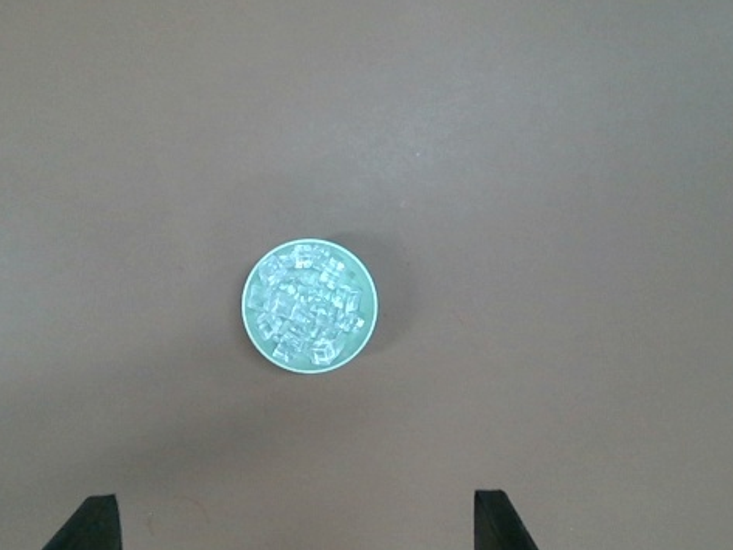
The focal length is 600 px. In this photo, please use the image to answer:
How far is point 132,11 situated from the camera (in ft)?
2.00

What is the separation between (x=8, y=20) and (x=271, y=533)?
2.028 ft

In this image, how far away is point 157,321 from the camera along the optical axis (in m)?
0.64

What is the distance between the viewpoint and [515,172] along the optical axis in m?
0.64

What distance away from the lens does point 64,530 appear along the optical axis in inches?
4.98

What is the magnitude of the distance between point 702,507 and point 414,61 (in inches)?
23.19

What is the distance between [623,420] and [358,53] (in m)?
0.49

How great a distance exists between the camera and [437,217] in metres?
0.64

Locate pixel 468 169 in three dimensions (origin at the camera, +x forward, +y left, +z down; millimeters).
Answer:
(640, -107, -111)

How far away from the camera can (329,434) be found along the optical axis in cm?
65.8

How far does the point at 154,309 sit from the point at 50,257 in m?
0.12

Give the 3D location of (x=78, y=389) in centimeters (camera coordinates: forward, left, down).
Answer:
(64.0, 31.7, 12.6)

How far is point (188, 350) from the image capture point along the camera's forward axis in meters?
0.64

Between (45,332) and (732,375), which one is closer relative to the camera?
(45,332)

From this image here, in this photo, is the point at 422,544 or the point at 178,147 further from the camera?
the point at 422,544

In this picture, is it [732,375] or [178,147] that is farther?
[732,375]

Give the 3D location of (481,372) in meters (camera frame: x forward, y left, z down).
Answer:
(0.659, -0.124, 0.107)

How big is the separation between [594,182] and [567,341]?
0.568 ft

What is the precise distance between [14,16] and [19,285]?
0.922 ft

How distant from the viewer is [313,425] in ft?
2.15

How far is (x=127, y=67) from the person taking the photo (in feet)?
2.01
